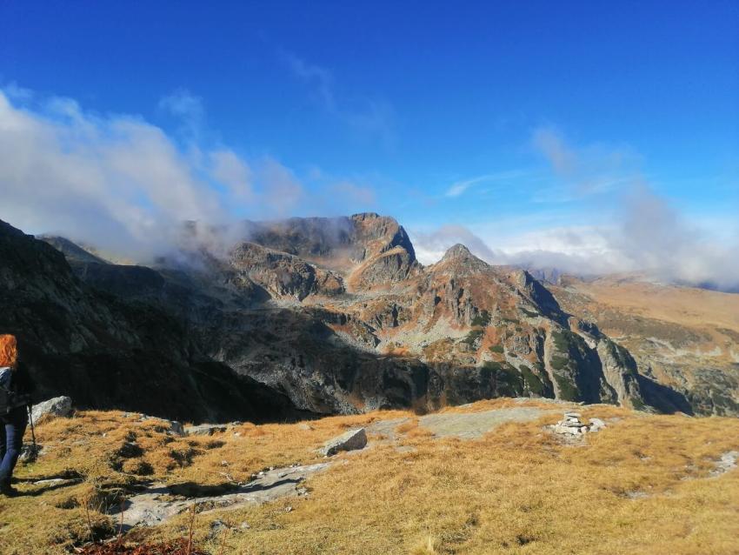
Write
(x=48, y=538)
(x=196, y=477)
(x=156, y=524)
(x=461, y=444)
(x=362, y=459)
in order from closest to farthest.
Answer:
(x=48, y=538), (x=156, y=524), (x=196, y=477), (x=362, y=459), (x=461, y=444)

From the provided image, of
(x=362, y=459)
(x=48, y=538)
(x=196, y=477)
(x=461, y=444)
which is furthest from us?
(x=461, y=444)

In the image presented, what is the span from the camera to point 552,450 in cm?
2425

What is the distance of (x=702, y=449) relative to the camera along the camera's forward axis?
2219cm

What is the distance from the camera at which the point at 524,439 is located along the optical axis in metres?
26.2

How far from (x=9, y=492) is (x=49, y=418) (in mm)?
12091

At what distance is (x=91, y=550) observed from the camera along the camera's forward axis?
28.2 feet

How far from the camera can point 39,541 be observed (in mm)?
9430

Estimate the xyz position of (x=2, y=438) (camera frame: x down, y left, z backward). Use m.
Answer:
(4.86, 11.08, -12.66)

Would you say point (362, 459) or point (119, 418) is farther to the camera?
point (119, 418)

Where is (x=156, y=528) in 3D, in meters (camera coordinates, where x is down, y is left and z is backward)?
(6.51, 5.54, -10.90)

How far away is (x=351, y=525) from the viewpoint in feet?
39.4

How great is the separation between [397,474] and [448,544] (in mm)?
6408

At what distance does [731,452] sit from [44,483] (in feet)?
101

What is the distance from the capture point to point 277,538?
34.3ft

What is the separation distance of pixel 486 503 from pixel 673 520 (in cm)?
506

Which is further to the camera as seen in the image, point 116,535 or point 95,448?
point 95,448

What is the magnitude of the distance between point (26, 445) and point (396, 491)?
14.8m

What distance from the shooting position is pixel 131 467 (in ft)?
55.7

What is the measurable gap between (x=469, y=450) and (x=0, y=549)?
18.7m

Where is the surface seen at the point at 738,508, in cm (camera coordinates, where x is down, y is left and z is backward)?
(667, -1067, -1214)

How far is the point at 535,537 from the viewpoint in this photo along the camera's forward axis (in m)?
11.3
